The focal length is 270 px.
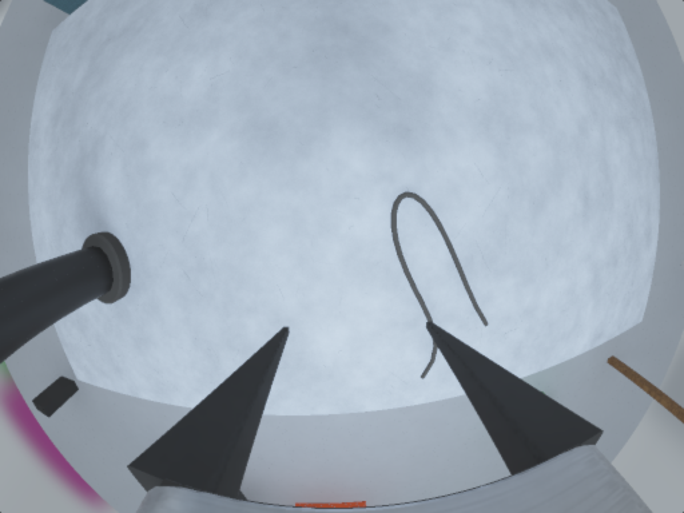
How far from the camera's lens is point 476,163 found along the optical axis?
23.3 cm

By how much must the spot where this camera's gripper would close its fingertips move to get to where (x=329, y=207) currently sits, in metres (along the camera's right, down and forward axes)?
(-0.022, -0.087, 0.087)

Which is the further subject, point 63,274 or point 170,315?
point 170,315

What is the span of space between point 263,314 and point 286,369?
2.82 inches

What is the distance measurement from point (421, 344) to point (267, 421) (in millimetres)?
1157

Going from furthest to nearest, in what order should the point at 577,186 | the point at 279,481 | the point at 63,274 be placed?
1. the point at 279,481
2. the point at 577,186
3. the point at 63,274

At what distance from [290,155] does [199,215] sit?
109 mm

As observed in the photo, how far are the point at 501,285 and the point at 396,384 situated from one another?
16.8 centimetres

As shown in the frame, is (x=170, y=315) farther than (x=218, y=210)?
Yes

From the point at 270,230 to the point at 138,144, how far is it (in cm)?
19.2

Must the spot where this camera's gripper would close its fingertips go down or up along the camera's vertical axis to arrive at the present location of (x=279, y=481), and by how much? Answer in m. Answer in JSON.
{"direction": "down", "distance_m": 1.374}

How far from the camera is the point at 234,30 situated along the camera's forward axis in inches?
7.65

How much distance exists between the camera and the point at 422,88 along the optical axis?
8.51 inches

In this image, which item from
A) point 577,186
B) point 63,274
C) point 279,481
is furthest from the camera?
point 279,481

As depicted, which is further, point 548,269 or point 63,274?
point 548,269

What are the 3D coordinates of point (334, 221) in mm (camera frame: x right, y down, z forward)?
(-7, -33, 243)

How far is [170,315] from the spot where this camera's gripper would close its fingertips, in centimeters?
23.9

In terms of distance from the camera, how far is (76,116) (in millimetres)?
199

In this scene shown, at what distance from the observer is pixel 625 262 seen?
0.264 metres

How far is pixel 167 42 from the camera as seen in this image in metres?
0.190

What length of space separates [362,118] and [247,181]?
0.402 ft

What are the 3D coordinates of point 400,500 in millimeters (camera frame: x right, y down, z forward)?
(420, 1761, 1309)

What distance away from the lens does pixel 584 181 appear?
23.6cm

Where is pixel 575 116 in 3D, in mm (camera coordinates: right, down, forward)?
(306, -183, 217)

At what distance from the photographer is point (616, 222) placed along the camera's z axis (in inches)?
9.80

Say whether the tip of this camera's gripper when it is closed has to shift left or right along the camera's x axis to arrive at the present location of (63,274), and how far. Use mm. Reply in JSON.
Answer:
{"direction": "left", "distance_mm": 275}

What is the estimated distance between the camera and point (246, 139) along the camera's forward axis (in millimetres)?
224
